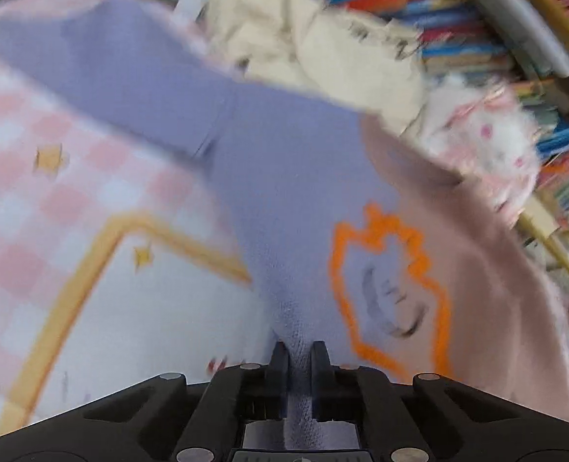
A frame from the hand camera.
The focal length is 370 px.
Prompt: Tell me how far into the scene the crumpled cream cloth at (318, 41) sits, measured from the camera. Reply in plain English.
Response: From the lens, the crumpled cream cloth at (318, 41) is about 0.420 m away.

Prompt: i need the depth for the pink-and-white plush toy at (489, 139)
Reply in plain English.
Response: The pink-and-white plush toy at (489, 139) sits 0.403 m from the camera.

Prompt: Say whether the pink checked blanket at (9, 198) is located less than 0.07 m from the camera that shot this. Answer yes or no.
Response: no

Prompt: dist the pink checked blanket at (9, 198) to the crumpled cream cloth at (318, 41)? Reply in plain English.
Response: Measured point to point, the pink checked blanket at (9, 198) and the crumpled cream cloth at (318, 41) are 0.388 m apart.

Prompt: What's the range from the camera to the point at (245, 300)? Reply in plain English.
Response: The point at (245, 300) is at a depth of 0.216 m.

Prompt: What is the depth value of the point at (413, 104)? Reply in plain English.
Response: The z-distance from the camera to the point at (413, 104) is 0.444 m.

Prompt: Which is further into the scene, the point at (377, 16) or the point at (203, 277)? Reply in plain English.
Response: Between the point at (377, 16) and the point at (203, 277), the object deeper in the scene is the point at (377, 16).

